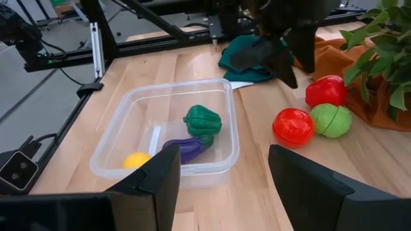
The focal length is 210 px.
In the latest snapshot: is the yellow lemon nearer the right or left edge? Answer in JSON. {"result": "left"}
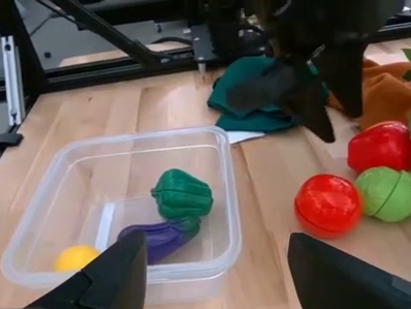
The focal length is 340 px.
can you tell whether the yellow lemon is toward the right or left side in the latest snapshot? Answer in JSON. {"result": "left"}
